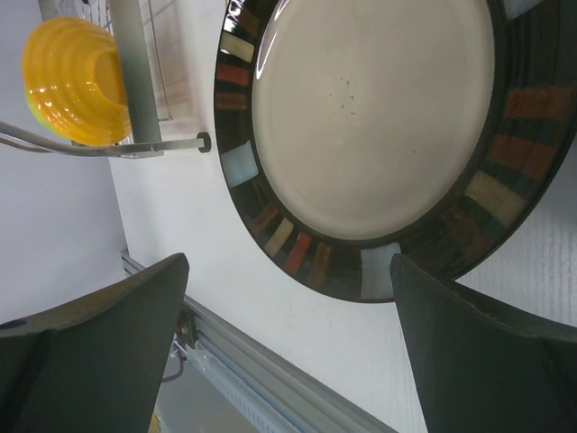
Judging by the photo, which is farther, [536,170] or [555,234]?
[555,234]

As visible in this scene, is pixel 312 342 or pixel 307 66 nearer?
pixel 307 66

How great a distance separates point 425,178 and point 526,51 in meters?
0.06

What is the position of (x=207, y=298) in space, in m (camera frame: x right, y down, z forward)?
(-0.118, 0.111, 0.508)

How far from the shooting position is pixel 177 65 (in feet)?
1.38

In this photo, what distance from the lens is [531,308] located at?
0.18 metres

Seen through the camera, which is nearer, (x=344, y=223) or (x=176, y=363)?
(x=344, y=223)

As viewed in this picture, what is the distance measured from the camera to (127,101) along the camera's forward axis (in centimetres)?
35.5

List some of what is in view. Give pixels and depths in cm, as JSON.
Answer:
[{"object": "rack post", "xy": [133, 72], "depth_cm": 35.5}, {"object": "yellow bowl", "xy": [72, 82], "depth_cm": 32.6}]

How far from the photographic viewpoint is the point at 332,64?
0.20m

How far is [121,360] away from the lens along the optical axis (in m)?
0.09

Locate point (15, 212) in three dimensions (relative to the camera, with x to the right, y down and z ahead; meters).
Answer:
(-0.566, -0.018, 0.719)

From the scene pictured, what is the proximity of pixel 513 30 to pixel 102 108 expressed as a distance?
349 mm

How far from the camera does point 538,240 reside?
16.9 cm

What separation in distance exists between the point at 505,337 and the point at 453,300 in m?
0.02

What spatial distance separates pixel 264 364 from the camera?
41.4 cm

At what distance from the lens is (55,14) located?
602 mm

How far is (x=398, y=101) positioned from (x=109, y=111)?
0.981 feet
